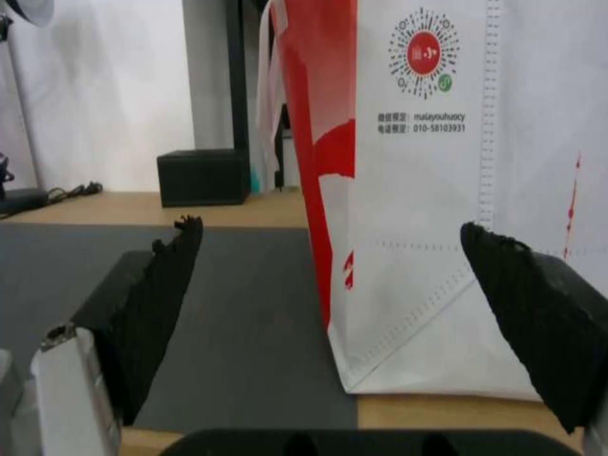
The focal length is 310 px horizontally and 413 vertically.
Looking through the camera, the surface at (304, 330) is about 32.7 cm away.
The distance from the camera to the surface at (365, 342) is 24.1 cm.
The range from the camera to the surface at (156, 23) is 82.3 cm.
Looking at the surface at (49, 72) and the surface at (244, 393), the camera sits closer to the surface at (244, 393).
The surface at (456, 218) is at a depth of 21.3 cm.
The surface at (361, 44) has a depth from the camera of 20.9 cm.
The vector from the surface at (244, 393) to the surface at (456, 218) has a length of 19.3 cm.
